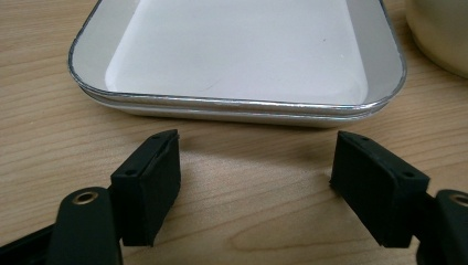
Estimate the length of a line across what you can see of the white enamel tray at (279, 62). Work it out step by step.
True size ≈ 14.8 cm
Edges: (68, 63), (404, 63)
Size in the image = 404 − 68 = 336 px
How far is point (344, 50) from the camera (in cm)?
13.6
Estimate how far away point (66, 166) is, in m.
0.109
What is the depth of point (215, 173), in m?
0.107
